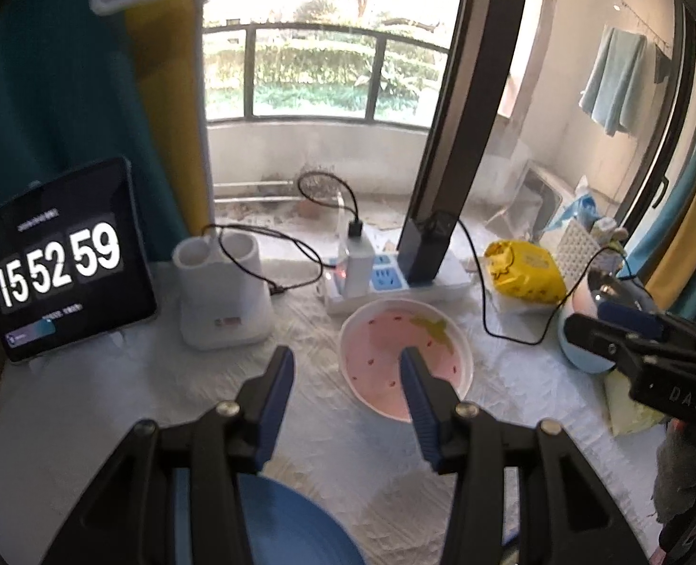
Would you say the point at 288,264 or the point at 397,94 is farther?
the point at 397,94

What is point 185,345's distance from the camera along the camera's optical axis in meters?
0.260

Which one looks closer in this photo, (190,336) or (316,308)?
(190,336)

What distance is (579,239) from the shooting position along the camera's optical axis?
13.67 inches

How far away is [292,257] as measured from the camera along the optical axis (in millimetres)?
363

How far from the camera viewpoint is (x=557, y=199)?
1.617 meters

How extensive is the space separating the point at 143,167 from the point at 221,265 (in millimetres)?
128

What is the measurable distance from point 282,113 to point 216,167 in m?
0.519

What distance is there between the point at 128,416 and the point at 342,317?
0.816 feet

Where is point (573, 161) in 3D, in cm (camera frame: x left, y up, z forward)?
(-181.2, 96.5, 167.6)

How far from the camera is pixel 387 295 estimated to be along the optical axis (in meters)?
0.322

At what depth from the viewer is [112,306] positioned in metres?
0.229

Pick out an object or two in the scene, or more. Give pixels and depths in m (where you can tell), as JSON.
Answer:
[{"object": "blue plate", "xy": [299, 541]}, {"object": "pink bowl", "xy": [380, 359], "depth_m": 0.278}, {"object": "bench", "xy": [109, 403], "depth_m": 0.193}]

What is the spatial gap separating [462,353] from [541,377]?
14.9cm

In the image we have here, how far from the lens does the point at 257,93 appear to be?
1390 mm

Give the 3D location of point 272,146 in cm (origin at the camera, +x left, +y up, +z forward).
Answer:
(44.1, 80.0, 154.9)

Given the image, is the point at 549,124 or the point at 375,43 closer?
the point at 375,43

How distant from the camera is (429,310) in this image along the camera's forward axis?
0.270 metres
